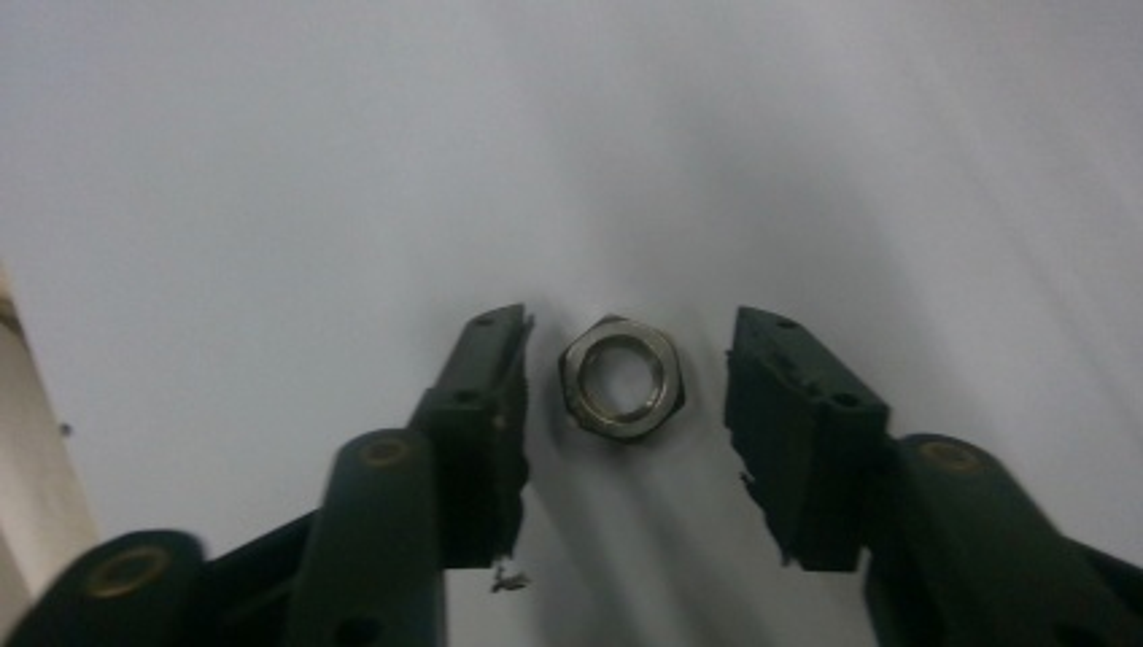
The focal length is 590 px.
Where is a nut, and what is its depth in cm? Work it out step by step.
Pixel: (615, 332)
Opposite edges: (575, 416), (670, 340)
Size in the image = √((670 - 575)² + (416 - 340)²) = 122 px
Real size ≈ 2.2 cm
Depth = focal length × real size / size in the image = 590 × 2.2 / 122 = 10.6 cm
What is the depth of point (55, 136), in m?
0.128
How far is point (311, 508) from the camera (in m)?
0.116
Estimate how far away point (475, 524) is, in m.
0.074
